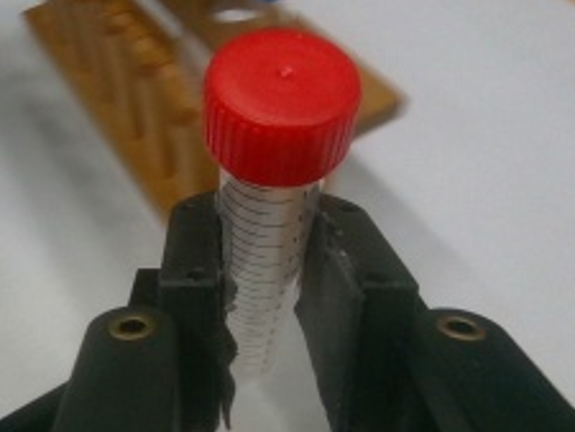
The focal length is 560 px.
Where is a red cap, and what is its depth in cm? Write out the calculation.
Location: (282, 77)
Opposite edges: (282, 29), (282, 185)
Size in pixels = 185 - 29 = 156 px
Real size ≈ 2.0 cm
Distance = focal length × real size / size in pixels = 560 × 2.0 / 156 = 7.2 cm
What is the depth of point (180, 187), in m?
0.249
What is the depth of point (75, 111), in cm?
30.6
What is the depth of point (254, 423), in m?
0.199
